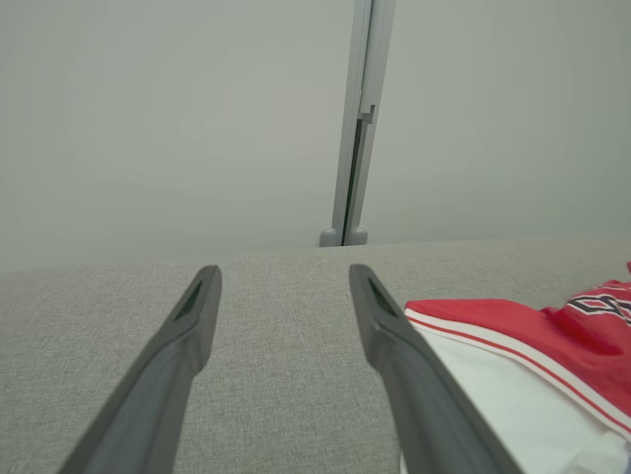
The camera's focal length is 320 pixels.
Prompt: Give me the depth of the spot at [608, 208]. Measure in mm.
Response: 892 mm

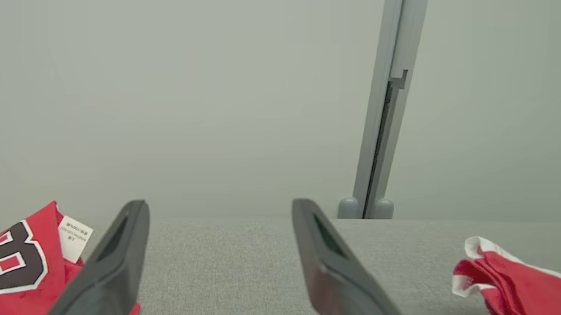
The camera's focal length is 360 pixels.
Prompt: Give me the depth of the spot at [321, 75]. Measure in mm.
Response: 700 mm

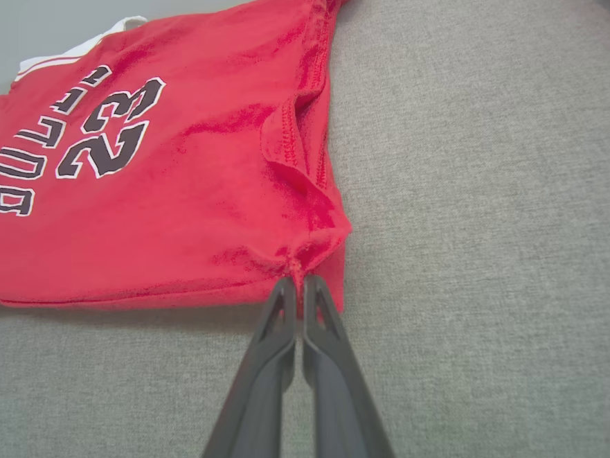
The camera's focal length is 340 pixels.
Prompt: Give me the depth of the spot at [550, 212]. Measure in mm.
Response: 148 mm

